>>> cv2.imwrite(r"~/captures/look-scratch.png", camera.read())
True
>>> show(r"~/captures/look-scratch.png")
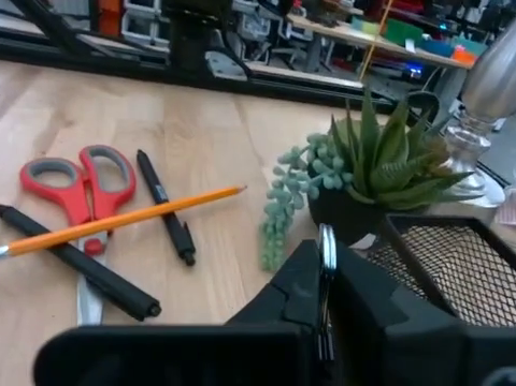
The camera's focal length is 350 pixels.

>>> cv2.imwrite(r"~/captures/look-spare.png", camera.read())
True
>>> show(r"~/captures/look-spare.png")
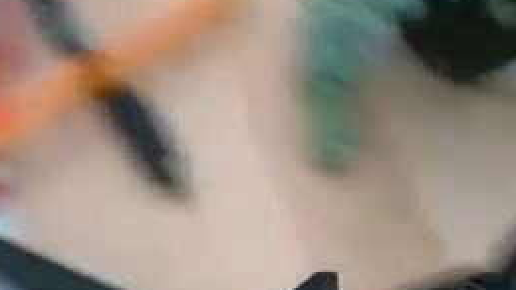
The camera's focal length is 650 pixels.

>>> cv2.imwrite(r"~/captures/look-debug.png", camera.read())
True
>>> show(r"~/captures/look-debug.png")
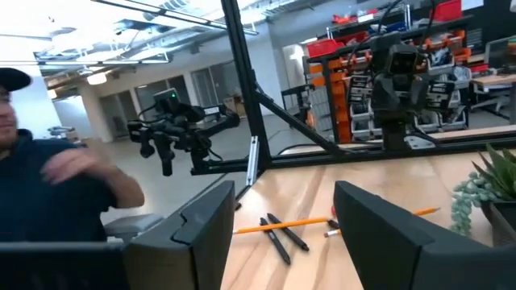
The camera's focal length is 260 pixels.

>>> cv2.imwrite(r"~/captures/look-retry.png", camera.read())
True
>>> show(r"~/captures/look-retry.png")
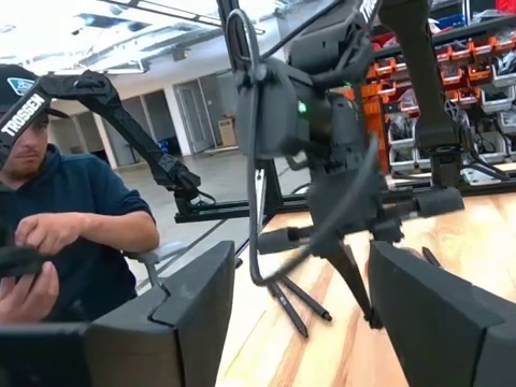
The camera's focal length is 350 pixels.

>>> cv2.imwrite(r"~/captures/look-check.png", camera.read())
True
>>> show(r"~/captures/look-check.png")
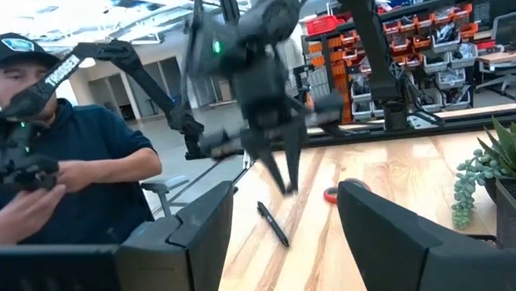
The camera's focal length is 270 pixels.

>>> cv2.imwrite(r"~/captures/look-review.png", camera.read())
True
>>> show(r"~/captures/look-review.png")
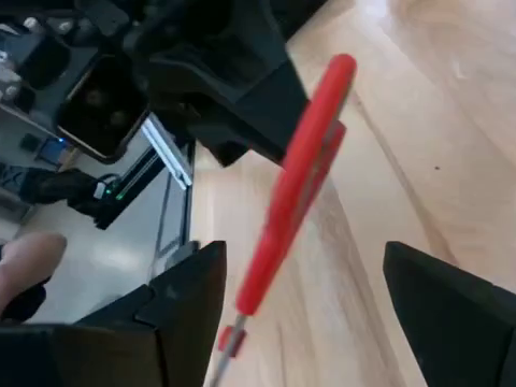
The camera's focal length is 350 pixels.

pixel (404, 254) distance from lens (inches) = 3.5
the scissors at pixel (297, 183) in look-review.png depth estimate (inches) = 4.4
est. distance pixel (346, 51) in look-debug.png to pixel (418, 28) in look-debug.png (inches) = 24.7
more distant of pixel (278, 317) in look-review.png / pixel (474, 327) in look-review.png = pixel (278, 317) in look-review.png
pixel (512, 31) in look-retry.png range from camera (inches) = 67.6
